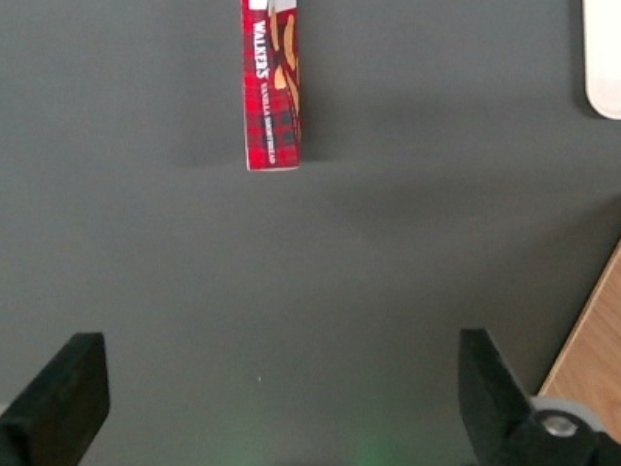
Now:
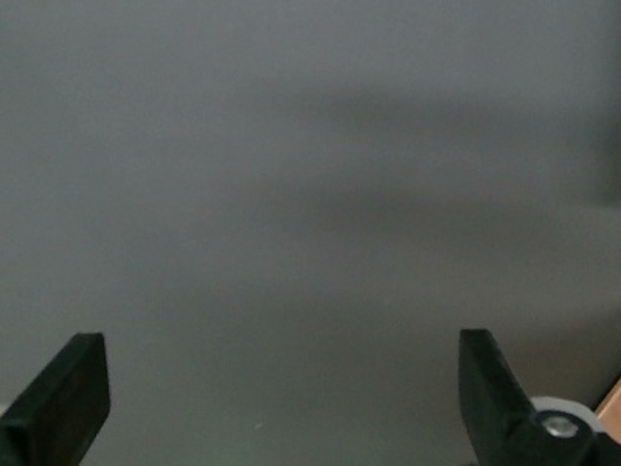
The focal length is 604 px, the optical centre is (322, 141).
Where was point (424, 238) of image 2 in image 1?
[383, 170]
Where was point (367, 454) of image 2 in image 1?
[368, 391]
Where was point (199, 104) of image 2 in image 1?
[146, 74]
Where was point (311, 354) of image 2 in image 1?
[296, 301]
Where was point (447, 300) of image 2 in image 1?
[417, 228]
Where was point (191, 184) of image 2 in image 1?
[153, 152]
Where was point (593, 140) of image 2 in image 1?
[528, 50]
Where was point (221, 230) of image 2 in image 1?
[189, 193]
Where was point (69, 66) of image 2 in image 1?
[18, 57]
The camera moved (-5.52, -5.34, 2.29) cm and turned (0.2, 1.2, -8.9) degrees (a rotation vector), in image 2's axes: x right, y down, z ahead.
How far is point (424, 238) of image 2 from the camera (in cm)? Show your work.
Same point in image 1: (383, 170)
Lens distortion: small
Corrected for the turn = (383, 170) rotated by (-0.2, -1.2, 8.9) degrees = (365, 180)
Disparity in x = 365 - 424 = -59 px
Pixels from centre = 365 - 322 = 43 px
Depth = (focal length * move right - pixels from centre * move ahead) / disparity = (604 * (-5.52) - 43 * 2.29) / (-59) = (-3334.08 - 98.47) / (-59) = -3432.55 / (-59) = 58.2 cm
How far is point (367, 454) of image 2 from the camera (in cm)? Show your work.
Same point in image 1: (368, 391)
Lens distortion: small
Corrected for the turn = (368, 391) rotated by (-0.2, -1.2, 8.9) degrees = (316, 396)
Disparity in y = 396 - 454 = -58 px
Pixels from centre = 396 - 141 = 255 px
Depth = (focal length * move down - pixels from centre * move ahead) / disparity = (604 * (-5.34) - 255 * 2.29) / (-58) = (-3225.36 - 583.95) / (-58) = -3809.31 / (-58) = 65.7 cm
